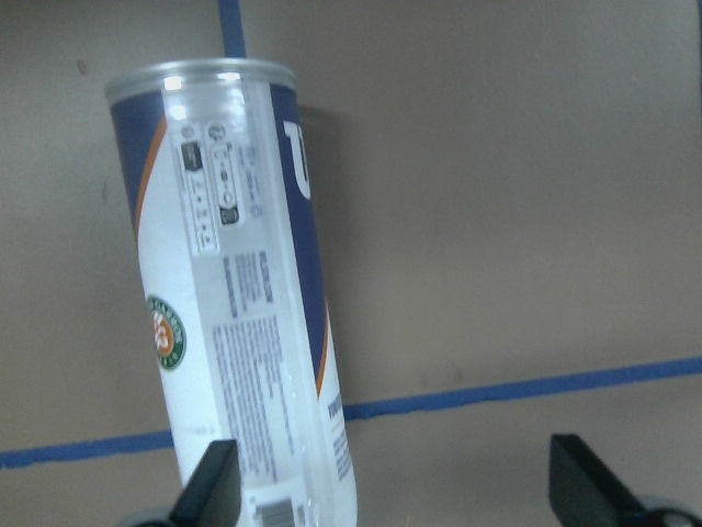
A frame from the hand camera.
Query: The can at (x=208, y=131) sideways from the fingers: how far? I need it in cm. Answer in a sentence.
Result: That's 6.2 cm to the left.
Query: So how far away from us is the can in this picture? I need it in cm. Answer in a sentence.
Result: The camera is 17.5 cm from the can.
